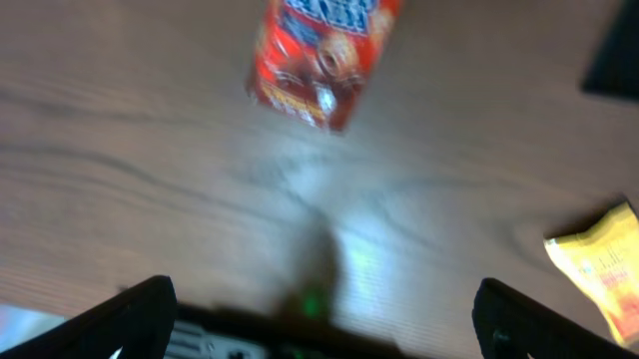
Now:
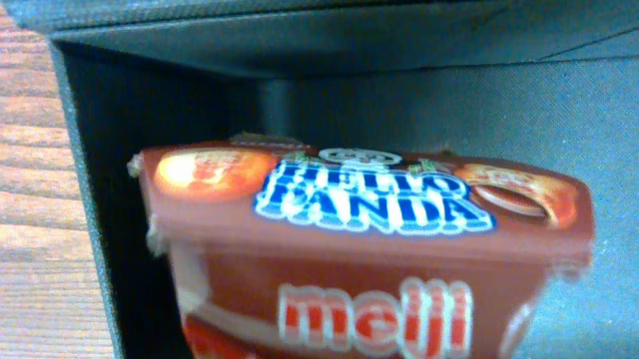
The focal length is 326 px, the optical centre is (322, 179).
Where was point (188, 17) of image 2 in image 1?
out of view
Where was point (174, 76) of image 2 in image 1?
out of view
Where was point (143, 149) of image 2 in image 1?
out of view
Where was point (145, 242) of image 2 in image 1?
out of view
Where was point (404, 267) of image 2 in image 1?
out of view
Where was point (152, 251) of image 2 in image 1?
out of view
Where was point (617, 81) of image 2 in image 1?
out of view
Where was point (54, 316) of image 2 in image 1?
out of view
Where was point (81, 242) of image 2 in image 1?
out of view
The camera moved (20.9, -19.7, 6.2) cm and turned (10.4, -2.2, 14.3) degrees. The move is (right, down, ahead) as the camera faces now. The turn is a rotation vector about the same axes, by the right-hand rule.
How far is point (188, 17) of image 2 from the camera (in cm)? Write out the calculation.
Match in image 1: out of view, so can't triangulate
Depth ≈ 5.2 cm
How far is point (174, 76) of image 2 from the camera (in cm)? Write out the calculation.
Match in image 1: out of view, so can't triangulate
Depth ≈ 9.2 cm
